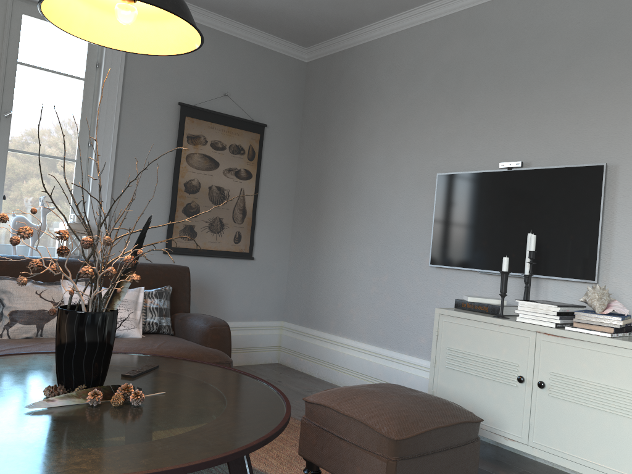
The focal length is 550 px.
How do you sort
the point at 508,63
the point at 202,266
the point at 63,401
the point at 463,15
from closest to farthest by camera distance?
the point at 63,401, the point at 508,63, the point at 463,15, the point at 202,266

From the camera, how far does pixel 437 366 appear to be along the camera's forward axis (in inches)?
112

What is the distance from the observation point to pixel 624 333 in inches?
92.4

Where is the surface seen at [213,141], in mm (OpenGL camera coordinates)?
(-800, 715, -4262)

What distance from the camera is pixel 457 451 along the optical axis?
211 centimetres

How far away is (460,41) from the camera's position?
358 centimetres

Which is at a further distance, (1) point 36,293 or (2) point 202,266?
(2) point 202,266

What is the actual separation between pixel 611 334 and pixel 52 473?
2.09 m

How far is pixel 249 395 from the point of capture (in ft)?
6.18

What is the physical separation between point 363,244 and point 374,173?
1.78ft

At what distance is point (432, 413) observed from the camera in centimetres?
210

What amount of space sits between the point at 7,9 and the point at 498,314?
3.43m

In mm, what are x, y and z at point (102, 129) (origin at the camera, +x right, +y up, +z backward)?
(-1469, 715, -3758)

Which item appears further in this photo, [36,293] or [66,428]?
[36,293]

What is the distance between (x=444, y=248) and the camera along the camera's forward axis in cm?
348

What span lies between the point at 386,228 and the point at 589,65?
164 cm

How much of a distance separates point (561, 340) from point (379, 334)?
1.67m

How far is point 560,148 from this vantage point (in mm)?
2988

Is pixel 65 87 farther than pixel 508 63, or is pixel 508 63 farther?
pixel 65 87

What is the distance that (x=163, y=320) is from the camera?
10.6 feet

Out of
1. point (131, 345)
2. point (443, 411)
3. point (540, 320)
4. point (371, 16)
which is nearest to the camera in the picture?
point (443, 411)

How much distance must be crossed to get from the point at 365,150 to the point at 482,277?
1411 mm

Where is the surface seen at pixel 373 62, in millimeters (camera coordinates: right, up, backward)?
(442, 1314, -4195)
